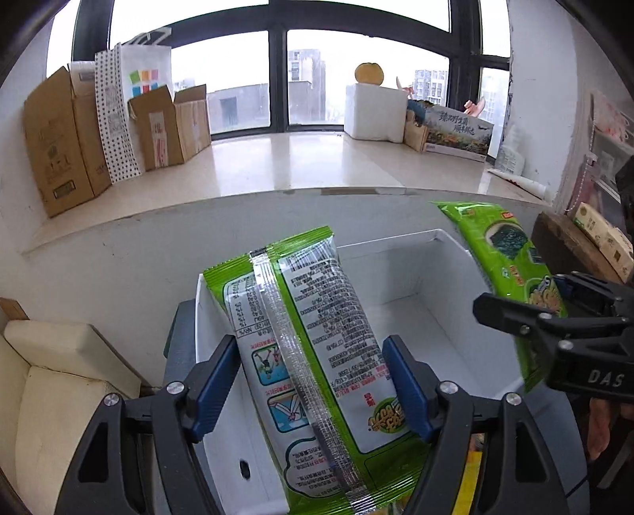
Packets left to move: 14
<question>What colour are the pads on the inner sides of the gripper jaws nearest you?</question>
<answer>The pads on the jaws are blue.</answer>
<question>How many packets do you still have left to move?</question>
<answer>I have 14 packets left to move.</answer>
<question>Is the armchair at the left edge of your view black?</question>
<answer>No, the armchair at the left is cream-coloured.</answer>
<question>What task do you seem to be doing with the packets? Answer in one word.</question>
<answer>Packing</answer>
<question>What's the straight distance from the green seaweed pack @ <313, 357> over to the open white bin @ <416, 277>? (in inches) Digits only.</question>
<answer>10.4</answer>
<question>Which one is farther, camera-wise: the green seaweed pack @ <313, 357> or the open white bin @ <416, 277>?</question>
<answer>open white bin</answer>
